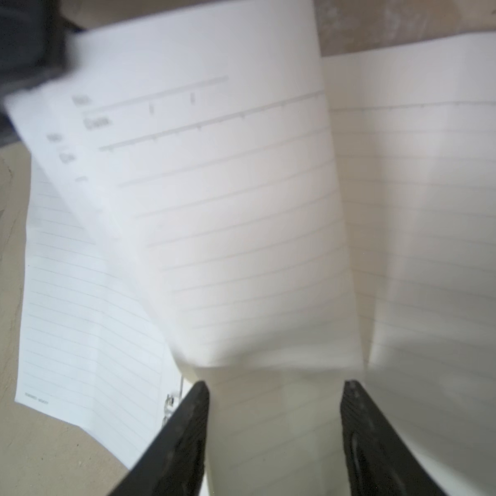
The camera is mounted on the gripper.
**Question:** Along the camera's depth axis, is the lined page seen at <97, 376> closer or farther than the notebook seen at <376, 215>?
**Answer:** farther

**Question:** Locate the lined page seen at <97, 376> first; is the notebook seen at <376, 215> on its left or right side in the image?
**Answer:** right

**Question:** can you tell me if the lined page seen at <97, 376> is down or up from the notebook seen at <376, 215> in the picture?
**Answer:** down

